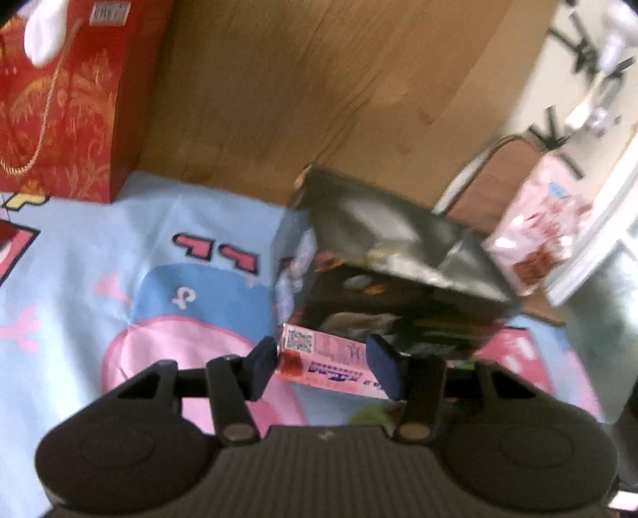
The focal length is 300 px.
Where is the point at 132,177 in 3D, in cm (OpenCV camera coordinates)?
(-20.8, -10.4, 25.7)

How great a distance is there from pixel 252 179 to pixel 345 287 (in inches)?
9.40

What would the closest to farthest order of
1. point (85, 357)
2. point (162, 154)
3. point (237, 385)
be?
1. point (237, 385)
2. point (85, 357)
3. point (162, 154)

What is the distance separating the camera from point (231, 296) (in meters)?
0.209

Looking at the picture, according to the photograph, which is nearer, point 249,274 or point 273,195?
point 249,274

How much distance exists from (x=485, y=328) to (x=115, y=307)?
0.932ft

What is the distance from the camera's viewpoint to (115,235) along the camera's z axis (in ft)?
0.640

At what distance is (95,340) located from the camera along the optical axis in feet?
0.443

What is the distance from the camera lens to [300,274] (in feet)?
0.573

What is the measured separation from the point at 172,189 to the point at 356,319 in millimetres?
229

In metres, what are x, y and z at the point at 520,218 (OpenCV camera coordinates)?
(0.284, -0.081, 0.363)

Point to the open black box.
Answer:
(382, 247)

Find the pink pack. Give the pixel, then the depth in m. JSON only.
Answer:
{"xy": [327, 354], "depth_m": 0.144}

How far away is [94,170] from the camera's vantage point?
188 millimetres

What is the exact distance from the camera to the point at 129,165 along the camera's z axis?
247mm

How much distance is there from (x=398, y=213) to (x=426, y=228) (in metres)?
0.036

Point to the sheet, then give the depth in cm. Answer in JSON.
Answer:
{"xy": [119, 259], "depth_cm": 18.2}

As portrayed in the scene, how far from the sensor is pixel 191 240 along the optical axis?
0.758 feet

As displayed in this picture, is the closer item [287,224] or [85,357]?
[85,357]

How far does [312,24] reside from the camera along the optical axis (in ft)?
0.719
